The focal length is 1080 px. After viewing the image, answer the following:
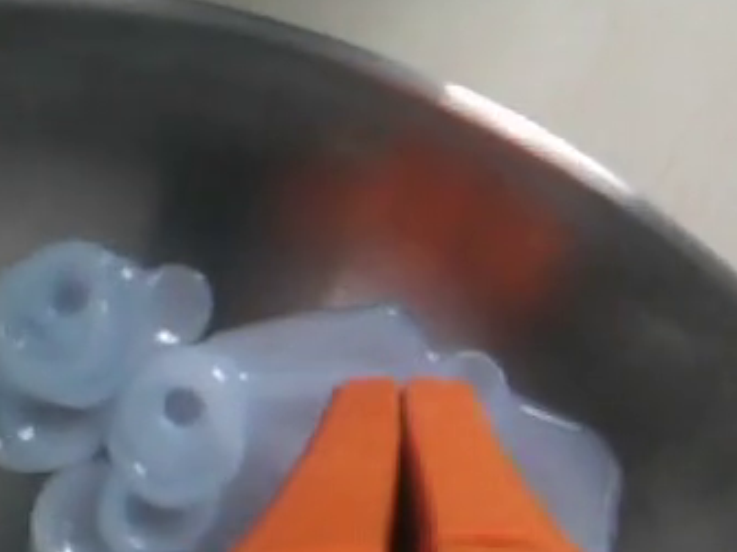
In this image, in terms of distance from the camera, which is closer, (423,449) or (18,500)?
(423,449)

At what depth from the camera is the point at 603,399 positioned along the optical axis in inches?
5.40

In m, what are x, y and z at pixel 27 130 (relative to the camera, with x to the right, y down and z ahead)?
(-0.040, -0.017, 0.129)

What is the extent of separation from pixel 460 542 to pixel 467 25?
0.082 meters

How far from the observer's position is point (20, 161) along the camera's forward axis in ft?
0.424

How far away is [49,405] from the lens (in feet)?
0.416

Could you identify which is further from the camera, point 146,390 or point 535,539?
point 146,390

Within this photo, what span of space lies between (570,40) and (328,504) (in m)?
0.083

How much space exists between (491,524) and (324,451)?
18 mm

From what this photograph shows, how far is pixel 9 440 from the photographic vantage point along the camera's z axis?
0.127 meters

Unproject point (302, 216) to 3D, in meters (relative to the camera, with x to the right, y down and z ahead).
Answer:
(-0.008, -0.007, 0.132)

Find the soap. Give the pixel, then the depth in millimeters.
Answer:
[106, 361], 125 millimeters

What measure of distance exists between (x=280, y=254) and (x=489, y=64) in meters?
0.040

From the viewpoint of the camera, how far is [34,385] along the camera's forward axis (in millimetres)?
125

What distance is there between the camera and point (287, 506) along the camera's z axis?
90 millimetres

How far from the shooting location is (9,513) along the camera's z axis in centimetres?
13.0

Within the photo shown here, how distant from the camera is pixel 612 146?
0.148 metres
